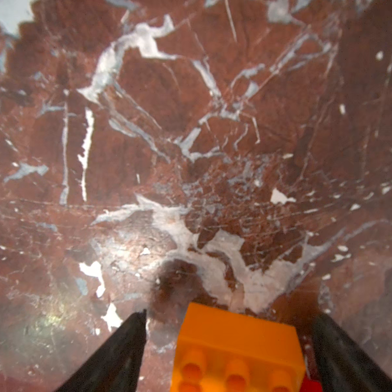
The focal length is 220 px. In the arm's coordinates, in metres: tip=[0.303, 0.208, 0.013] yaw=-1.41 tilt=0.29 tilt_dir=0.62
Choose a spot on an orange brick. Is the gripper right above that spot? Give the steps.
Orange brick: at (238, 342)
Going straight down, the gripper lands at: (222, 323)
Offset right in the picture ≈ 0.008 m
Offset up in the picture ≈ 0.000 m
Picture right, in the arm's axes = (cos(yaw), sin(yaw)) = (cos(-1.41), sin(-1.41)) = (0.160, -0.987)
Picture up, in the arm's axes = (-sin(yaw), cos(yaw)) = (0.987, 0.160)
Move = offset right × picture right + offset up × picture up = 0.008 × (0.160, -0.987) + 0.000 × (0.987, 0.160) = (0.001, -0.008) m
New position = tip + move = (0.303, 0.208) + (0.001, -0.008) = (0.304, 0.200) m
Distance to move = √(0.001² + (-0.008)²) = 0.008 m
Lined up (within 0.02 m)? 0.008 < 0.02, so yes
